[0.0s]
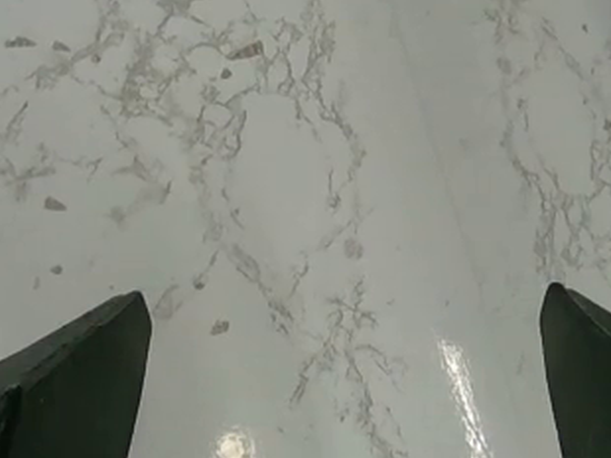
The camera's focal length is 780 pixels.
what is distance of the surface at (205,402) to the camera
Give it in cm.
About 39.5 cm.
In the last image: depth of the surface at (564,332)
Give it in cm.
About 13.2 cm.
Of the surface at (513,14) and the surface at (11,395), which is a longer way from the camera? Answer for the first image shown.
The surface at (513,14).
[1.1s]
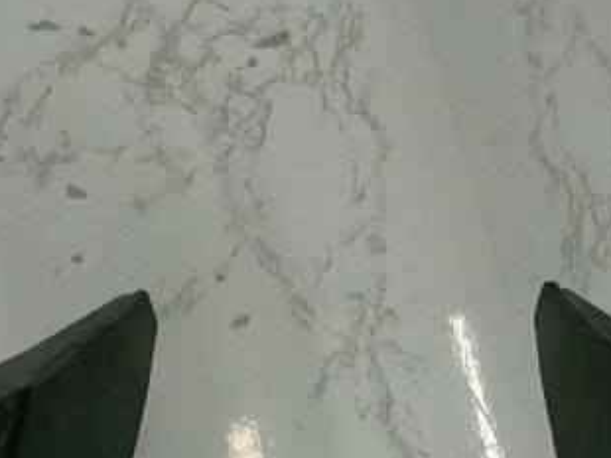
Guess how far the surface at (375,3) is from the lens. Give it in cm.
About 49.2 cm.
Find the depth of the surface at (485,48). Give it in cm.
About 51.6 cm.
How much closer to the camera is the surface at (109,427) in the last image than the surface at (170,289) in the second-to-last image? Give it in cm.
28.2 cm.
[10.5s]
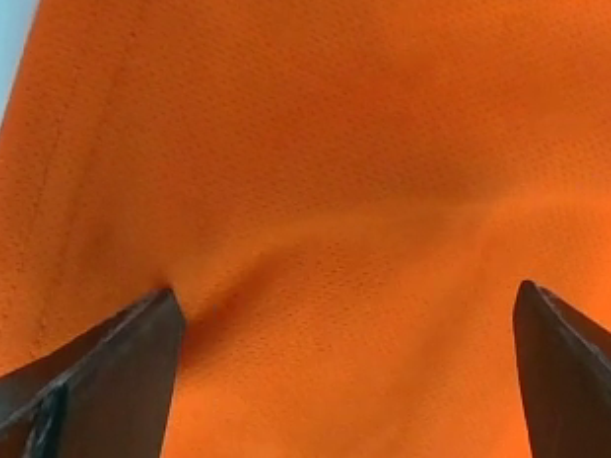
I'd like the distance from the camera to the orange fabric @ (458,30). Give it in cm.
About 14.4 cm.
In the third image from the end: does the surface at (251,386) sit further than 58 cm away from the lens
No.
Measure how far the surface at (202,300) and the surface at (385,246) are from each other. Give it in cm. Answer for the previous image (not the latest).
About 11.3 cm.
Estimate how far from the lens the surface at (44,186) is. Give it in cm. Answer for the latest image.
About 13.9 cm.
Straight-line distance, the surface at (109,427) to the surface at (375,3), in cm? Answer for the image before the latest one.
About 41.5 cm.
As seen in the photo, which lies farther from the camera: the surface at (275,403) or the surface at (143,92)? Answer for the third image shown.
The surface at (275,403).
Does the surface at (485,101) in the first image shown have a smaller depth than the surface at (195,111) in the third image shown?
No.
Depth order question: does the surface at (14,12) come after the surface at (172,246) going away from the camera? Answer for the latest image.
No.
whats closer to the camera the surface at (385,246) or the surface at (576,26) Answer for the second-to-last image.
The surface at (385,246).
